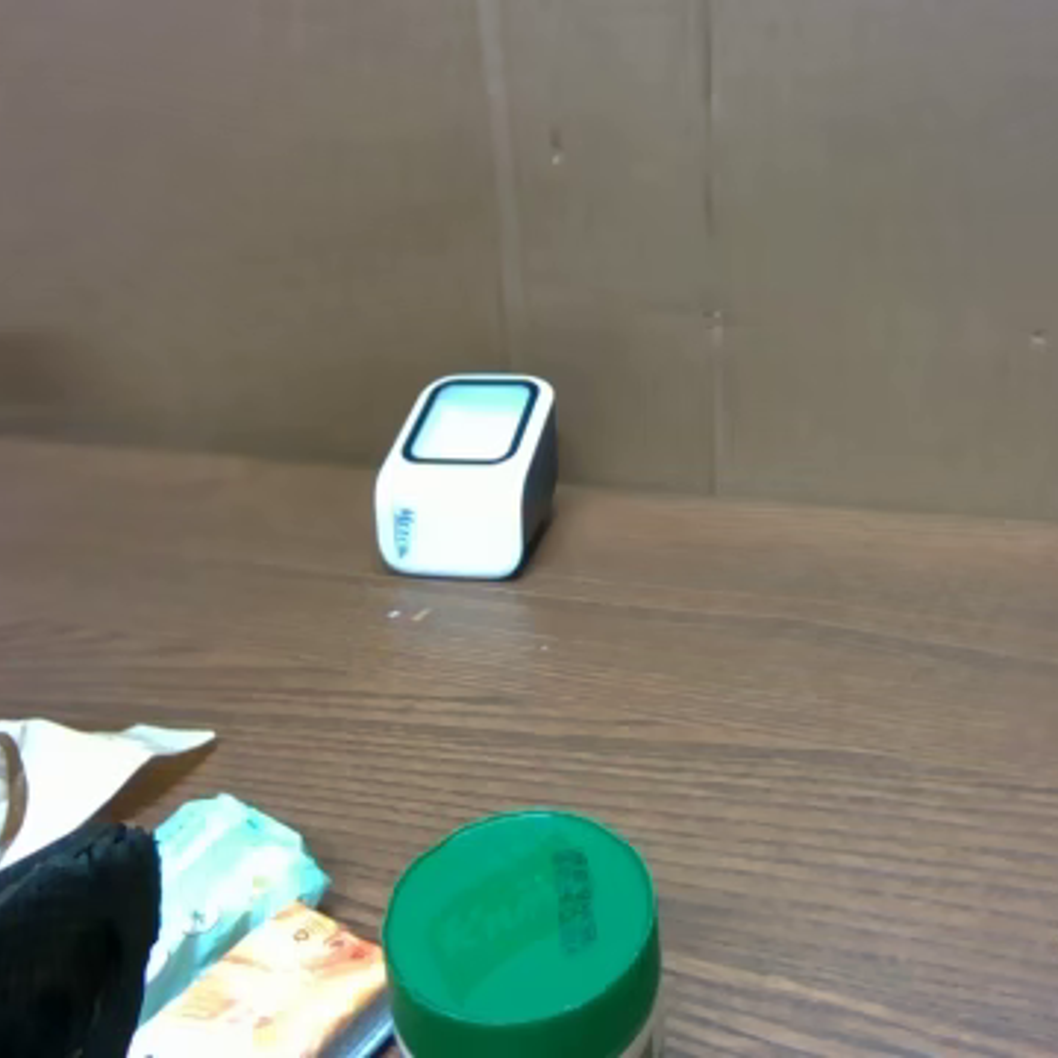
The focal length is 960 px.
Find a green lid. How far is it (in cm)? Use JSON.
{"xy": [521, 941], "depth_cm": 22.0}
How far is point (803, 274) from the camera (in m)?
0.582
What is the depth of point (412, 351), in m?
0.703
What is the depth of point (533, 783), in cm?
39.4
